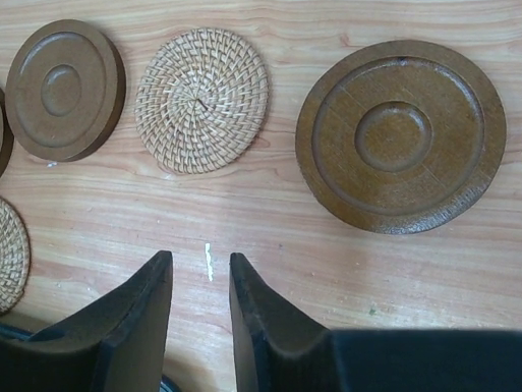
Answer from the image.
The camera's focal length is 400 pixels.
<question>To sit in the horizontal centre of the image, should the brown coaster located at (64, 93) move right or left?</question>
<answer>Right.</answer>
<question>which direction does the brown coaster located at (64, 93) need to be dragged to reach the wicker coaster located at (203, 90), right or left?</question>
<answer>Right.</answer>
